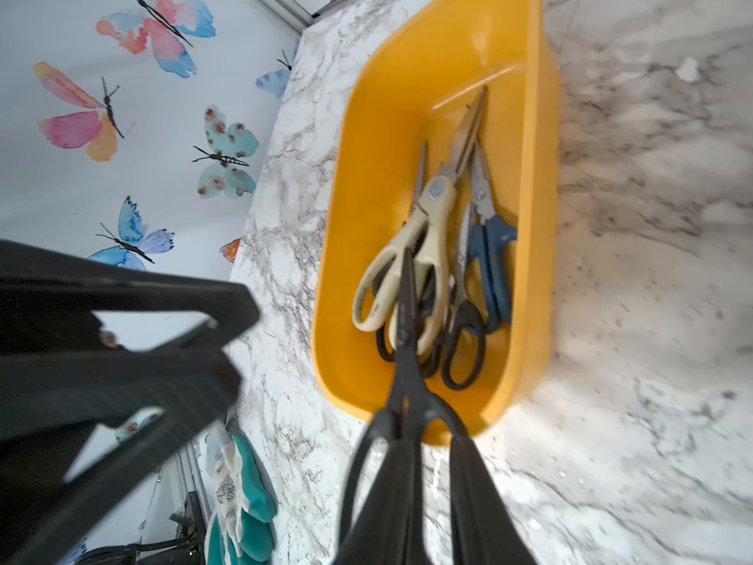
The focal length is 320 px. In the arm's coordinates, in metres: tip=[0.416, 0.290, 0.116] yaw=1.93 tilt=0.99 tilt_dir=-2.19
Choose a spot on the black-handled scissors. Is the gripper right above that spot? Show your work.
Black-handled scissors: pixel (465, 312)
Spot straight below the gripper: (550, 428)
Gap right in the image ≈ -0.036 m
Gap up in the image ≈ 0.061 m
Image right, in the arm's axes = (cos(yaw), sin(yaw)) = (cos(1.93), sin(1.93)) = (-0.352, 0.936)
Image up, in the arm's axes = (-sin(yaw), cos(yaw)) = (-0.936, -0.352)
Move = gap right × image right + gap up × image up = -0.036 × (-0.352, 0.936) + 0.061 × (-0.936, -0.352) = (-0.044, -0.055) m
New position = tip + move = (0.416, 0.290) + (-0.044, -0.055) = (0.372, 0.235) m
Length of the move = √((-0.044)² + (-0.055)²) = 0.070 m
Lined up (within 0.02 m)? 0.070 ≥ 0.02, so no
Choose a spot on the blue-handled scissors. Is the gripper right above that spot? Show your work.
Blue-handled scissors: pixel (493, 234)
Spot straight below the gripper: (550, 428)
Gap right in the image ≈ -0.018 m
Gap up in the image ≈ 0.106 m
Image right, in the arm's axes = (cos(yaw), sin(yaw)) = (cos(1.93), sin(1.93)) = (-0.352, 0.936)
Image up, in the arm's axes = (-sin(yaw), cos(yaw)) = (-0.936, -0.352)
Move = gap right × image right + gap up × image up = -0.018 × (-0.352, 0.936) + 0.106 × (-0.936, -0.352) = (-0.093, -0.054) m
New position = tip + move = (0.416, 0.290) + (-0.093, -0.054) = (0.323, 0.236) m
Length of the move = √((-0.093)² + (-0.054)²) = 0.108 m
Lined up (within 0.02 m)? 0.108 ≥ 0.02, so no
